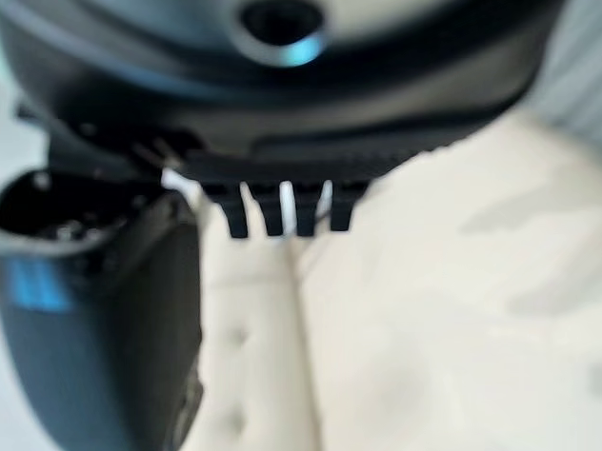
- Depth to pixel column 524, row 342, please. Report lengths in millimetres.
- About 258 mm.
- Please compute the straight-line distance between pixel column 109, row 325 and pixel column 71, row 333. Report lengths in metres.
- About 0.007 m.
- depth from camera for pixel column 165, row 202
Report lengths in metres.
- About 0.076 m.
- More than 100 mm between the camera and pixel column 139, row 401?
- No.
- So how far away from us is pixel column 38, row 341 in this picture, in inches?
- About 2.4 in.
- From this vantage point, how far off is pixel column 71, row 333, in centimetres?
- About 6.1 cm.
